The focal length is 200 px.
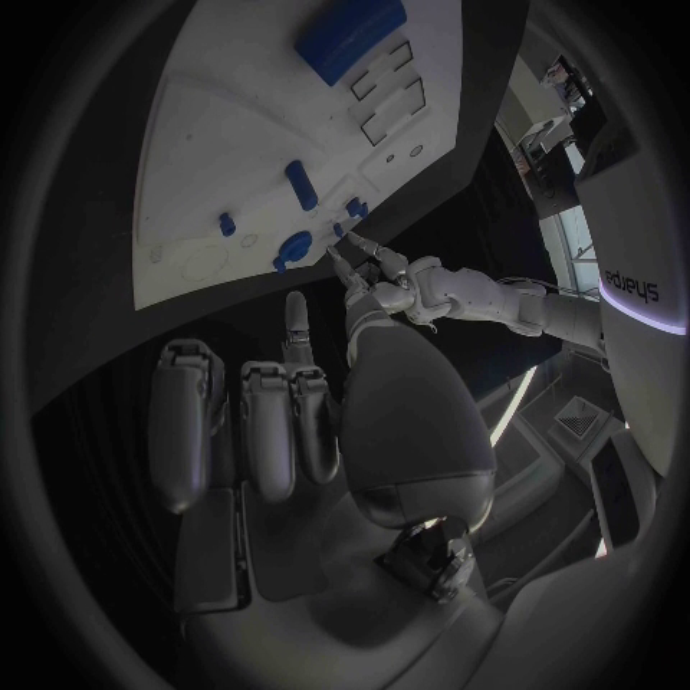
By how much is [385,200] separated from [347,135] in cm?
23.3

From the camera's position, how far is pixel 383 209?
1.274ft

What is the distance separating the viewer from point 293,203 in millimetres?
202

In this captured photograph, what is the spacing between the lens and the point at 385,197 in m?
0.334

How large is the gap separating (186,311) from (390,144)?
0.356 meters

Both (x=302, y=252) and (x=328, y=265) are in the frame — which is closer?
(x=302, y=252)

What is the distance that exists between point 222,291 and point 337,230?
0.698 feet

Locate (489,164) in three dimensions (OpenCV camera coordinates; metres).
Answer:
(0.978, -0.946, 0.832)

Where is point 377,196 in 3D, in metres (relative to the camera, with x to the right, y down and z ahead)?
(0.067, -0.214, 0.307)

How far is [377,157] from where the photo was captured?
201mm

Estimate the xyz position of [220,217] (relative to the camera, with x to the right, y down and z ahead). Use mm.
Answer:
(-107, -90, 139)

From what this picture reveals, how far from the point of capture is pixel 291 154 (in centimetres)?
13.0

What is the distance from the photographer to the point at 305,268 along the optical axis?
455 millimetres

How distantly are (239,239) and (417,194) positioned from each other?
1.394 ft

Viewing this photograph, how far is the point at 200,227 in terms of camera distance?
0.132m

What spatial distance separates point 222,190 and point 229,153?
29 mm

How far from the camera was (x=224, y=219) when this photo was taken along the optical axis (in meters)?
0.139

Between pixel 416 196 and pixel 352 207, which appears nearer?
pixel 352 207

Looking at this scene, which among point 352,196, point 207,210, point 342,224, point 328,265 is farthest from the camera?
point 328,265

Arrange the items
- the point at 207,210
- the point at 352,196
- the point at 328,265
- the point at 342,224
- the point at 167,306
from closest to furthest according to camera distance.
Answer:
the point at 207,210 < the point at 167,306 < the point at 352,196 < the point at 342,224 < the point at 328,265

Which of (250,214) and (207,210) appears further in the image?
(250,214)

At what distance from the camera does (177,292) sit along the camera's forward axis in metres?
0.195

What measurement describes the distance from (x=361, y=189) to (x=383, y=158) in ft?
0.185
